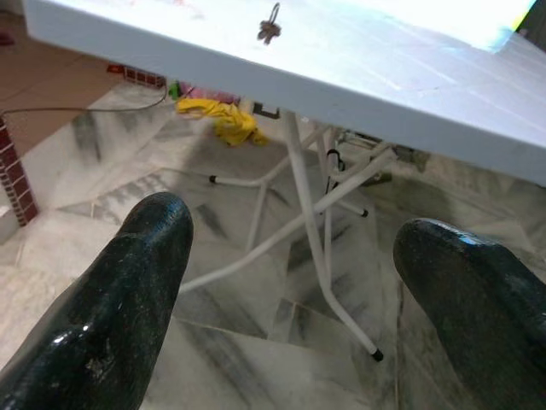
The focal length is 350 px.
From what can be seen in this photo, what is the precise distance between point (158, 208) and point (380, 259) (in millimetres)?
1161

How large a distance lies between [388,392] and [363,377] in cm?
7.2

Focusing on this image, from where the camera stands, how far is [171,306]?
8.8 centimetres

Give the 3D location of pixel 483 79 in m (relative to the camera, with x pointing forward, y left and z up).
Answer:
(0.473, -0.283, 0.170)

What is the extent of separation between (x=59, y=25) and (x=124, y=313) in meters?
0.381

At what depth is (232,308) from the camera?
0.926 meters

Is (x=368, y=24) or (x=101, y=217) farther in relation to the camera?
(x=101, y=217)

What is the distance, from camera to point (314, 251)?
787mm

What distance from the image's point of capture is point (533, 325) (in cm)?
6.1

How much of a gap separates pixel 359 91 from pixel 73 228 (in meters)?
0.931

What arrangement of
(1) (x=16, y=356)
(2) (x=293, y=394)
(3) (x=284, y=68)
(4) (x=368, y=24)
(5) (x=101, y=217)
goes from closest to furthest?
1. (1) (x=16, y=356)
2. (3) (x=284, y=68)
3. (4) (x=368, y=24)
4. (2) (x=293, y=394)
5. (5) (x=101, y=217)

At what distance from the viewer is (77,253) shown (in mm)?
929

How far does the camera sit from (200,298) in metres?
0.925

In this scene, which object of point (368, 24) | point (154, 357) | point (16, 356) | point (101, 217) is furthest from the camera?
point (101, 217)

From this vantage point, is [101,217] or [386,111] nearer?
[386,111]

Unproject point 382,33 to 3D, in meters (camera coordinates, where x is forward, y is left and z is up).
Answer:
(0.520, -0.159, 0.256)

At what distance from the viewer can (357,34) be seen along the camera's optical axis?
48.1 centimetres

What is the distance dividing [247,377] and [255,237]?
413mm

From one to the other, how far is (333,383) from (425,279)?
0.882 metres

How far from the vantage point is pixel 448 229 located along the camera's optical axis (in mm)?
89

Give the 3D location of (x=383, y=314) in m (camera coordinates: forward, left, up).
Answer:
(1.022, -0.315, -0.327)

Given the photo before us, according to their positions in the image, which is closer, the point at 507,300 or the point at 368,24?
the point at 507,300

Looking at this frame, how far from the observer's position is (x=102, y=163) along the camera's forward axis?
1180 mm
